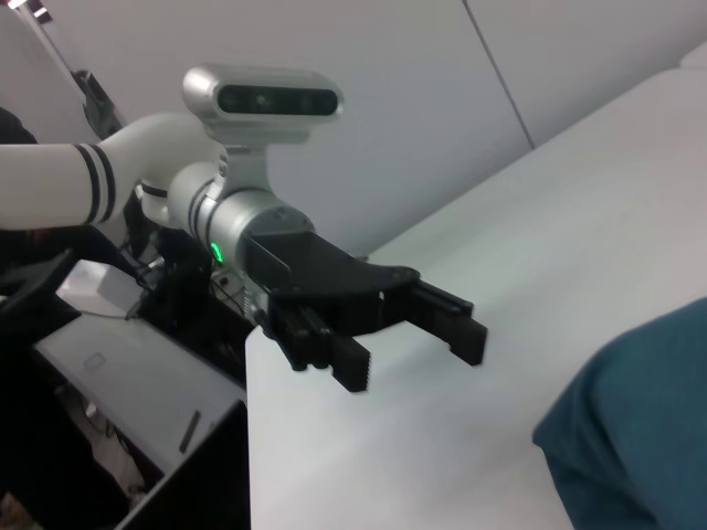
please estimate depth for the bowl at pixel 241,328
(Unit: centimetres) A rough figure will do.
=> Can't see any bowl.
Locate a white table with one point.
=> 530,309
